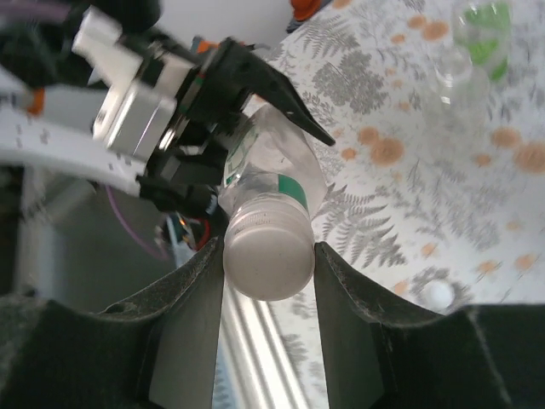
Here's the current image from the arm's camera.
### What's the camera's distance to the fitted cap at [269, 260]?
5.3 in

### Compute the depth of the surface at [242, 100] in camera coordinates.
11.1 in

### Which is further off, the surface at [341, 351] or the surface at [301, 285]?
the surface at [301, 285]

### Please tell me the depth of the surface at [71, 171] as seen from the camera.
17.7 in

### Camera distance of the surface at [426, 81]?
19.6 in

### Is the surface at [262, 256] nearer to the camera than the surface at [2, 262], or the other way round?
the surface at [262, 256]

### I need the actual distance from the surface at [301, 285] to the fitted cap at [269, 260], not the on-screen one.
0.7 in

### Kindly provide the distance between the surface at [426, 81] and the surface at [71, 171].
20.5 in

